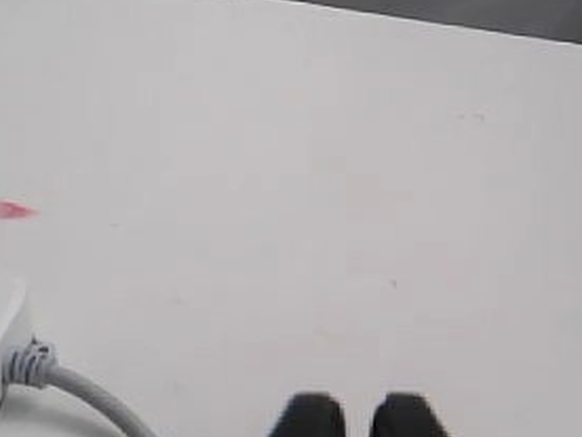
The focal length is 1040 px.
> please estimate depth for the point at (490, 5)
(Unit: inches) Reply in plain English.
The camera is separated from the point at (490, 5) by 49.0 in.
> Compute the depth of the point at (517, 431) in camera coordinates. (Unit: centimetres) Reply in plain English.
The distance from the camera to the point at (517, 431) is 37.9 cm.
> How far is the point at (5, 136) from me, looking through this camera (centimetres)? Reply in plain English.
The range from the camera to the point at (5, 136) is 52.8 cm.
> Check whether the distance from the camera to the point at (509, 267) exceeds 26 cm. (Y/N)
Y
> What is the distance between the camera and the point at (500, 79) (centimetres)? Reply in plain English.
The point at (500, 79) has a depth from the camera of 63.0 cm.
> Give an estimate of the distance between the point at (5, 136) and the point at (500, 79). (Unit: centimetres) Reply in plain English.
Going straight from the point at (5, 136) to the point at (500, 79) covers 29.2 cm.
